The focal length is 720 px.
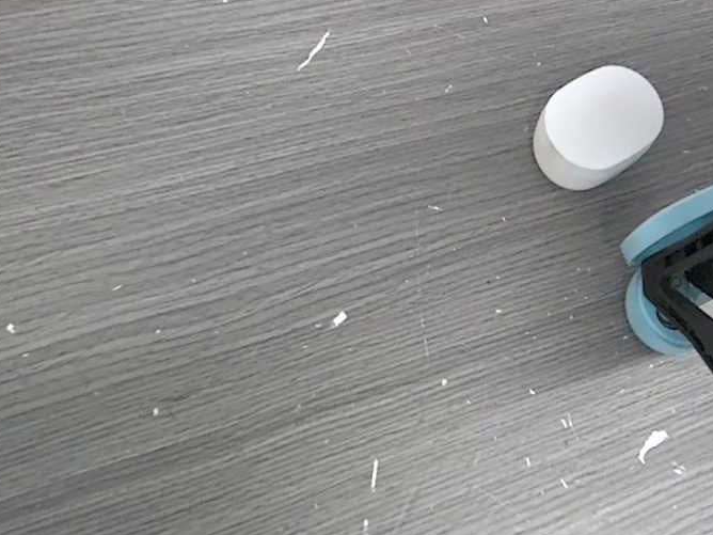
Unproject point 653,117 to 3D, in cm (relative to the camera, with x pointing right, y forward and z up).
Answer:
(13.1, 30.1, 6.1)

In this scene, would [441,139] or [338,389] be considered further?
[441,139]

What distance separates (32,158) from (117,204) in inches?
1.44

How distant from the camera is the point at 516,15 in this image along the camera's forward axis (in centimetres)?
34.5

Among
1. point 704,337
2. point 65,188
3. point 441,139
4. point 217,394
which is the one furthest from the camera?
point 441,139

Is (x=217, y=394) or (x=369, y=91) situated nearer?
(x=217, y=394)

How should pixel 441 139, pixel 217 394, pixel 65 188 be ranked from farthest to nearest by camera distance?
pixel 441 139
pixel 65 188
pixel 217 394

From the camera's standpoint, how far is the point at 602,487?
26.8 cm

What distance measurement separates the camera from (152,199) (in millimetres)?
297

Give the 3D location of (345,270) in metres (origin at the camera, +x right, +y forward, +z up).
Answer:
(-0.002, 0.292, -0.001)

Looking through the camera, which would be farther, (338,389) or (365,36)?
(365,36)

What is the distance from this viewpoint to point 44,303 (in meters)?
0.279

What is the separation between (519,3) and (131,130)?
18.8cm

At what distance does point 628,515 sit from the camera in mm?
264

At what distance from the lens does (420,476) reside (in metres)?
0.265

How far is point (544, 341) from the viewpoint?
28.7 cm

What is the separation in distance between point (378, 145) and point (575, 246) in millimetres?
95

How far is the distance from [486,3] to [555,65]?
0.145 feet

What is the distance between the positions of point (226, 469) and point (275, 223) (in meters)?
0.092

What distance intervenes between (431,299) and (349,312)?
3.4 centimetres

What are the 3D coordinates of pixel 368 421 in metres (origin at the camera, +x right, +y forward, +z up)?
(0.007, 0.272, -0.054)

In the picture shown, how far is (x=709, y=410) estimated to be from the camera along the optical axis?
28.1 centimetres

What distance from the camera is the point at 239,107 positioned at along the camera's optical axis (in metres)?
0.315
